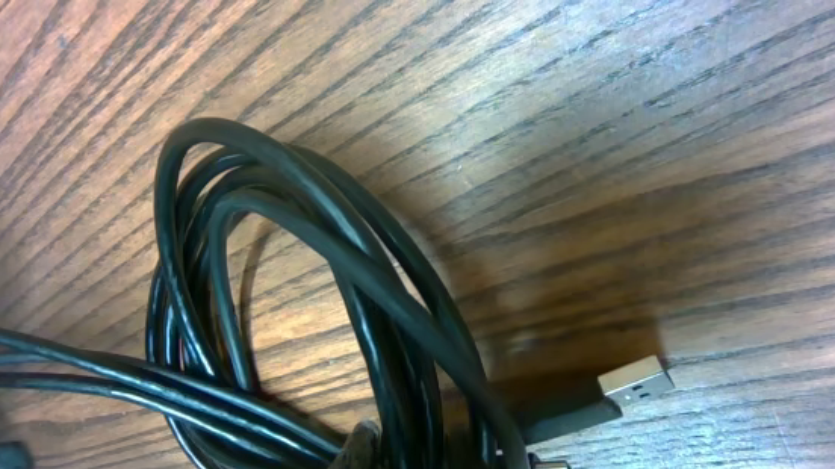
Moving sideways at a steady speed, the small plug at 548,465 would exit the picture slowest by heading which way, left or right?
left
If the image were mistakenly rotated 180 degrees, which side of centre would the silver-tipped USB plug at 633,382 land on, left or right?
left
